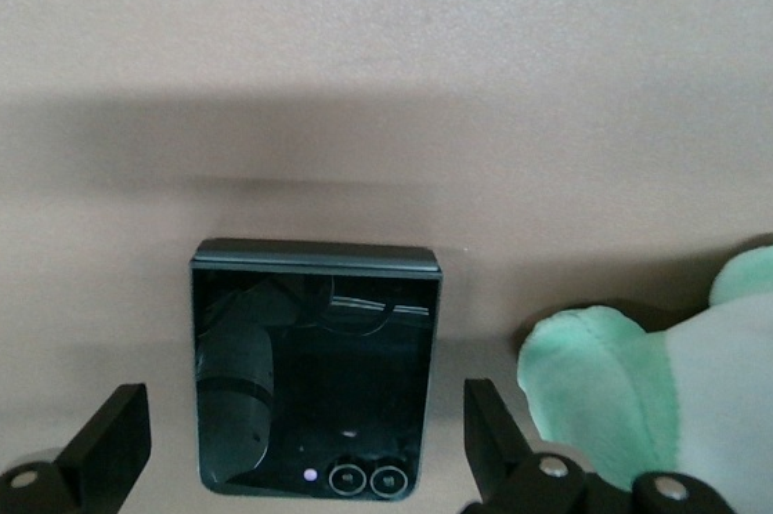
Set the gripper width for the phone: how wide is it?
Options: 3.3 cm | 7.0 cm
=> 7.0 cm
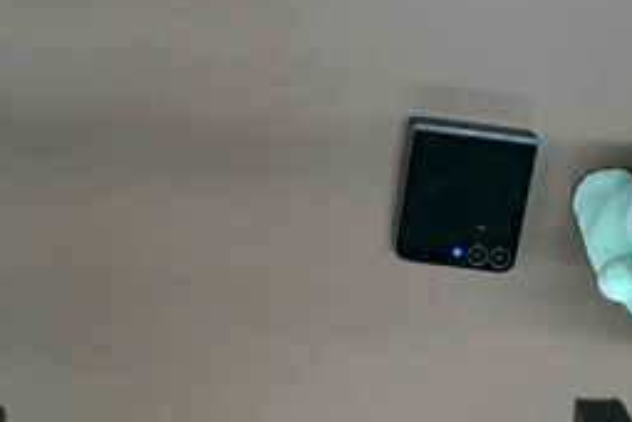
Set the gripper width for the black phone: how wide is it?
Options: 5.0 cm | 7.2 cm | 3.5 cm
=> 7.2 cm
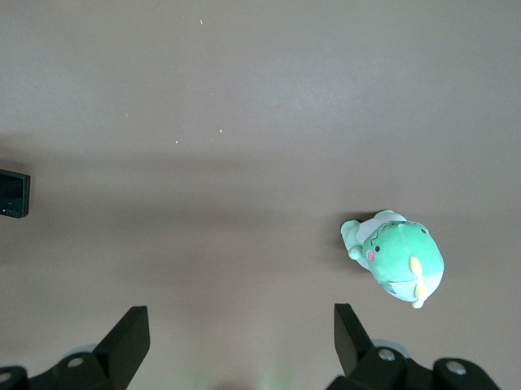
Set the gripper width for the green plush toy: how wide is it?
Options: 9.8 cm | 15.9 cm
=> 9.8 cm
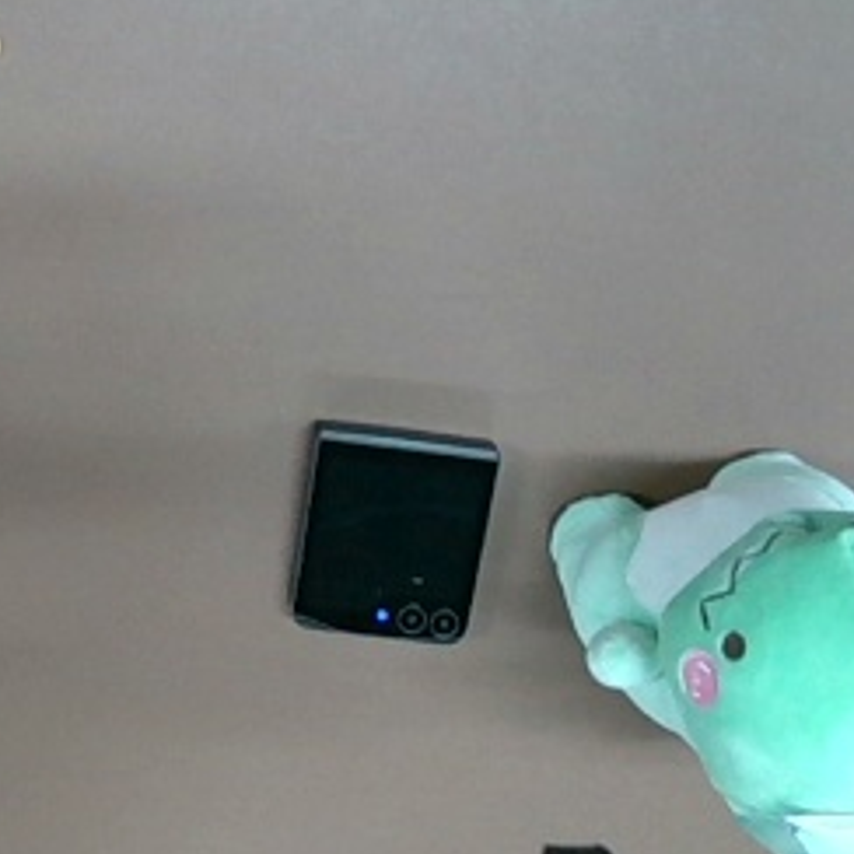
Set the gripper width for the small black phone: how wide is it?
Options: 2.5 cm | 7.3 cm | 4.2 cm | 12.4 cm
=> 7.3 cm
